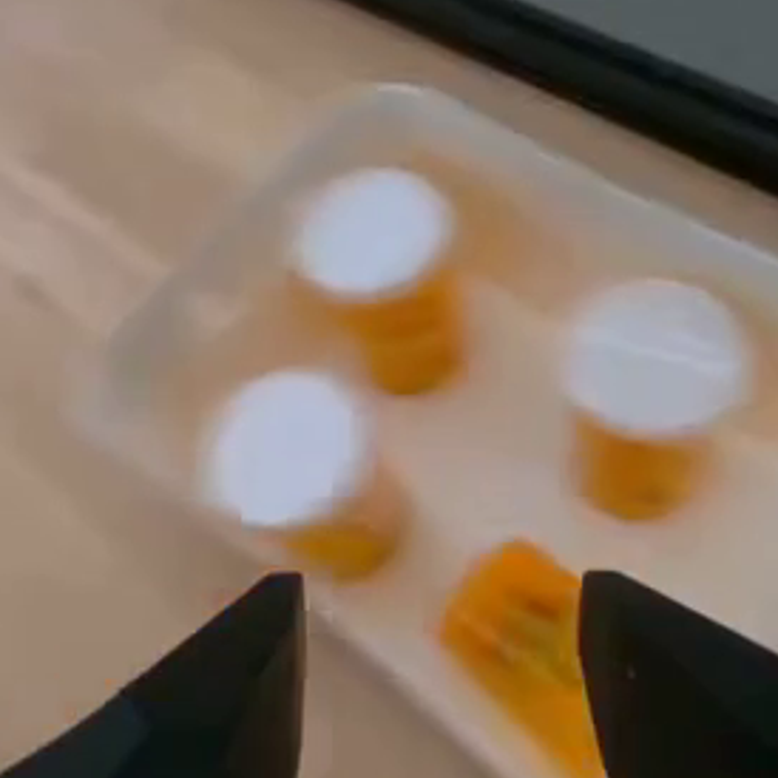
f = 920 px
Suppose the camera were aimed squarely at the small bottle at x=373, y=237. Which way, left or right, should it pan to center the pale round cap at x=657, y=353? right
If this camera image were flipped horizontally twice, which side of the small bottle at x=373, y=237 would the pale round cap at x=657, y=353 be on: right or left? right
